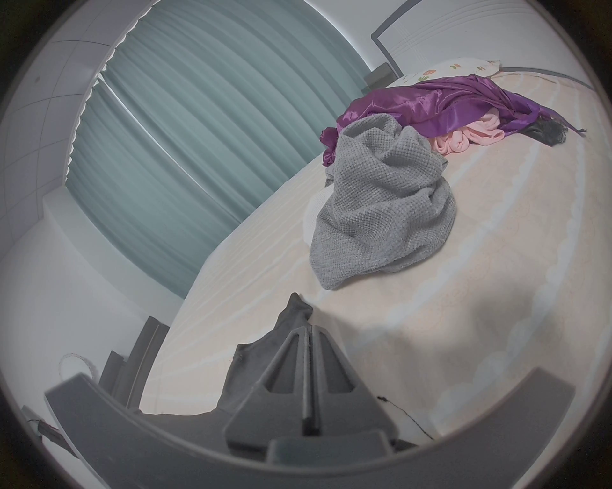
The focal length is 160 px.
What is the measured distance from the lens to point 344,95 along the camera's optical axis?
3.392 feet

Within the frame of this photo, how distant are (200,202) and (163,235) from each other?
70.8 cm

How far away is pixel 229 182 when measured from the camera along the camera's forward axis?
126.8 centimetres

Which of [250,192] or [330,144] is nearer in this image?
[330,144]

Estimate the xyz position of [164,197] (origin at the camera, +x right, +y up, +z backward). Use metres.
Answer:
(-1.402, 0.462, -1.290)

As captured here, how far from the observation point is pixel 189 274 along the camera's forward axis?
1.859 m

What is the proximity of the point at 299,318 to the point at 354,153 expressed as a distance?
0.181m

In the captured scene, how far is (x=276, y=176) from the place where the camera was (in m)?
1.285

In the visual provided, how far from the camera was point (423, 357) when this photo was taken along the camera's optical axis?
8.5cm

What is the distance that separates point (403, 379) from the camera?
84 millimetres

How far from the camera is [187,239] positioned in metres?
1.573

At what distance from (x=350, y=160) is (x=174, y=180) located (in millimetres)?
1729

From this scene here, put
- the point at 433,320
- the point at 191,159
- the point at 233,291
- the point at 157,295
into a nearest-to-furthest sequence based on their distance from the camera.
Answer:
the point at 433,320 < the point at 233,291 < the point at 191,159 < the point at 157,295

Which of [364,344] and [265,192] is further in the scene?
[265,192]

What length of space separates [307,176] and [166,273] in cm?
232.0

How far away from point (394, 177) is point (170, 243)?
2.195m

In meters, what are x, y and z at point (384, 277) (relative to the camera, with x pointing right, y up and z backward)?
(0.077, -0.033, -0.151)

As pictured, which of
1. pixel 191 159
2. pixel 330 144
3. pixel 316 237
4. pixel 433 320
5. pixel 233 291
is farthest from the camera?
pixel 191 159

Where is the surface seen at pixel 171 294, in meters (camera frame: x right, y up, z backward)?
(-1.964, -0.739, -1.940)

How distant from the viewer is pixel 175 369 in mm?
314

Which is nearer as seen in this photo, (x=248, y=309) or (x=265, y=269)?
(x=248, y=309)

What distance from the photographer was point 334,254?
0.539ft

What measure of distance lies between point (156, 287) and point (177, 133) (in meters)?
2.016
